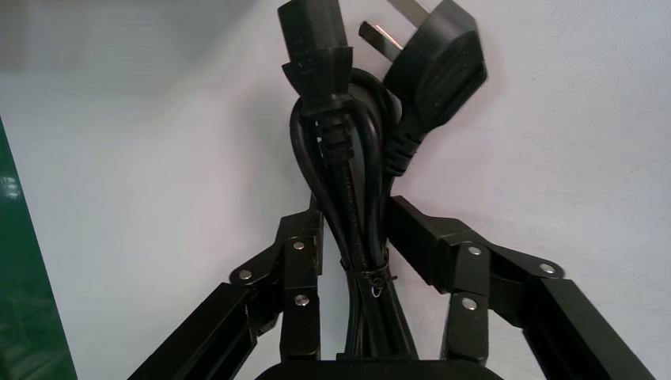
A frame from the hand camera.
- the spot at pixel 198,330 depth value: 86 mm
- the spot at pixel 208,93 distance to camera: 200 mm
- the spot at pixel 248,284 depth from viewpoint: 102 mm
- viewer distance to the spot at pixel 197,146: 214 mm
